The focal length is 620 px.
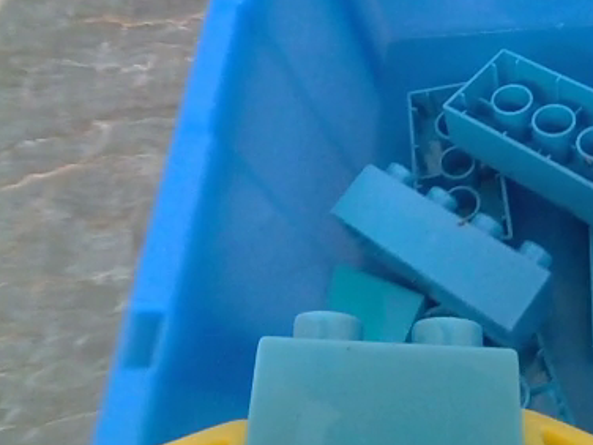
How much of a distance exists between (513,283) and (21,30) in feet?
1.087

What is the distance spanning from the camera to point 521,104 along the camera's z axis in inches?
7.50

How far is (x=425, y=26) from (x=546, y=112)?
9.1cm

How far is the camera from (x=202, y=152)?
13.9 centimetres

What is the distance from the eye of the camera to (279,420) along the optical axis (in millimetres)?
68

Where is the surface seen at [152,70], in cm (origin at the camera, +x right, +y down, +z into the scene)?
(-7.2, -7.7, 32.3)

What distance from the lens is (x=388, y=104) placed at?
0.840 feet

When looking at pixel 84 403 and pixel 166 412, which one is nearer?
pixel 166 412

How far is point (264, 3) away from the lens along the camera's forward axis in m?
0.166

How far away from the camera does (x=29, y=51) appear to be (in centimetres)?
36.5

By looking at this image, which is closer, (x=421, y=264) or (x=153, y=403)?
(x=153, y=403)

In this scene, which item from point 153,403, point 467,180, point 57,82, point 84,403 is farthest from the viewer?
point 57,82

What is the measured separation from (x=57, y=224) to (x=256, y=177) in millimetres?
177

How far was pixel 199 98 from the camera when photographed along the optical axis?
0.478 feet

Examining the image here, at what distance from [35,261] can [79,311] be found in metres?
0.039

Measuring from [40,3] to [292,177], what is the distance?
0.274m

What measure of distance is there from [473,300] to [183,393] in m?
0.075

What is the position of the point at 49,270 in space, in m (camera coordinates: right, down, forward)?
(-0.110, 0.022, 0.294)

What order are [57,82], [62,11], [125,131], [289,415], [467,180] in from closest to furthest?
[289,415] < [467,180] < [125,131] < [57,82] < [62,11]

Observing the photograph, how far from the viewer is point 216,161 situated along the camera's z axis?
142 millimetres

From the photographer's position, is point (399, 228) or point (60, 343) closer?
point (399, 228)

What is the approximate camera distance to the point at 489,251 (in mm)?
159

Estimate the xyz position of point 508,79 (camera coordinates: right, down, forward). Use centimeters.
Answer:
(7.1, -4.8, 19.7)
